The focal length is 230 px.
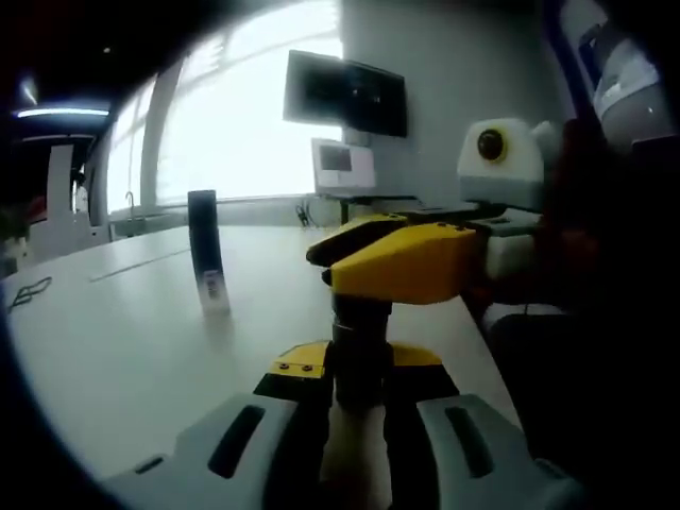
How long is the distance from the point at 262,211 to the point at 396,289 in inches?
52.66

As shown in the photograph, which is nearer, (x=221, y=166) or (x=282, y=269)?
(x=282, y=269)

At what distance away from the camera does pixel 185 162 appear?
1335mm

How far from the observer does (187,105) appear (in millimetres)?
1235

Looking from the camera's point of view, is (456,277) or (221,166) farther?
(221,166)

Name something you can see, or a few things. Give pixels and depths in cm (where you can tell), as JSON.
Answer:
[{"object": "table", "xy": [128, 341]}, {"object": "bottle", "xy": [358, 355], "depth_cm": 9.3}]

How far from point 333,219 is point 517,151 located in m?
0.986

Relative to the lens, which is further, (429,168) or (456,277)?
(429,168)

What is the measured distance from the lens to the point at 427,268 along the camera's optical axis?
7.7 centimetres

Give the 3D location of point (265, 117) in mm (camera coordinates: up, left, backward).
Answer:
(843, 516, -1166)

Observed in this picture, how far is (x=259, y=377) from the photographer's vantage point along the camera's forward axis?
0.409 feet

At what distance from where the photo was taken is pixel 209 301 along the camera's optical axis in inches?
7.32

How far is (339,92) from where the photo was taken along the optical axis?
2.749 feet

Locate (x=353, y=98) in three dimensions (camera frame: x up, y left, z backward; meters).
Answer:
(0.712, -0.029, -0.872)

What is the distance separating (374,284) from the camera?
7.3cm

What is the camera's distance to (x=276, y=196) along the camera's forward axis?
4.100ft

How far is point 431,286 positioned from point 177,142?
211.4cm

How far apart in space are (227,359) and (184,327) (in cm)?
7.4
